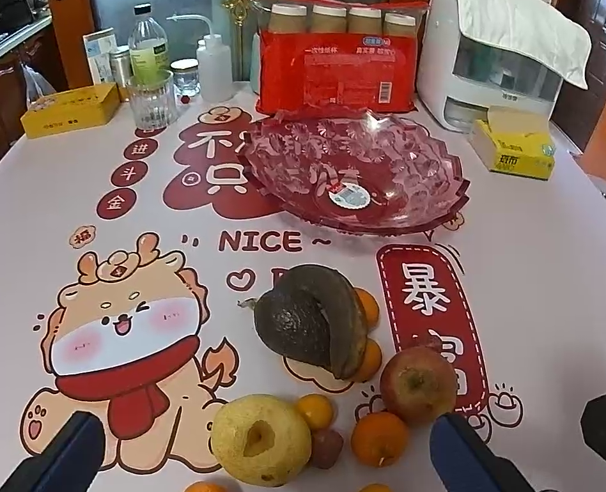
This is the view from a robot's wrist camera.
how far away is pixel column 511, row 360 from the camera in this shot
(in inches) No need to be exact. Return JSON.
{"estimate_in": 14}
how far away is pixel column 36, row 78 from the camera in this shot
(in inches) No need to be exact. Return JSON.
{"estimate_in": 59}
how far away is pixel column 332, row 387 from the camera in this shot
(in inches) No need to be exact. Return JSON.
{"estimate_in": 13}
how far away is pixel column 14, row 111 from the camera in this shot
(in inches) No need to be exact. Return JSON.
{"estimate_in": 56}
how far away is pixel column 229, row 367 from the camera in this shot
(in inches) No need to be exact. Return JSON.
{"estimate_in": 13}
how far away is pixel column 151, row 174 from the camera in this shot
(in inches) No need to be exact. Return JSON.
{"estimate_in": 21}
